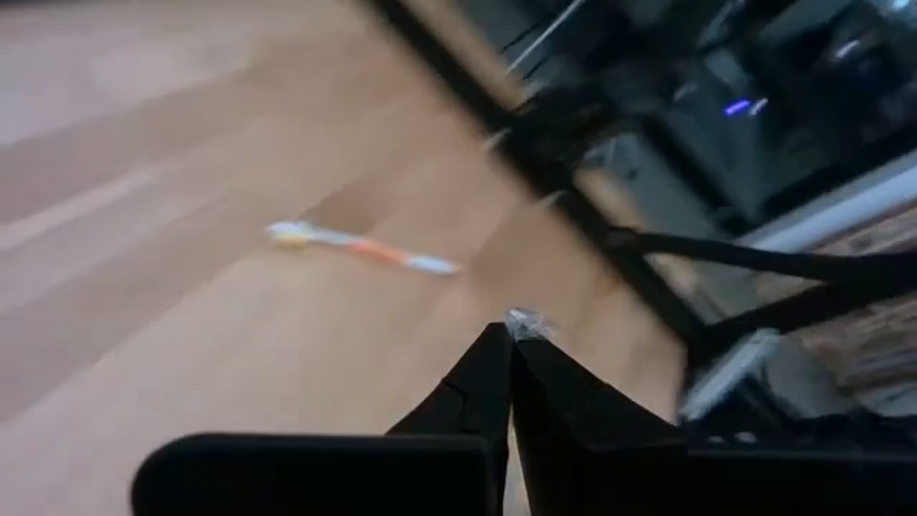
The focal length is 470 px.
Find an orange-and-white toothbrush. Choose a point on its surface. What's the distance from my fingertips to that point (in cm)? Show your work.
Where the fingertips would meet: at (505, 343), depth ≈ 11.0 cm
Orange-and-white toothbrush: at (363, 247), depth ≈ 42.4 cm
Forward = object depth - fingertip depth = 42.4 - 11.0 = 31.4 cm
Right of the fingertips ≈ -10.1 cm
Down from the fingertips ≈ -3.3 cm
Total distance = √(forward² + right² + down²) = √(31.4² + (-10.1)² + (-3.3)²) = 33.1 cm
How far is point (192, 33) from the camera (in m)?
0.419
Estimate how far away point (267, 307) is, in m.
0.346
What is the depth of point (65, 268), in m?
0.282
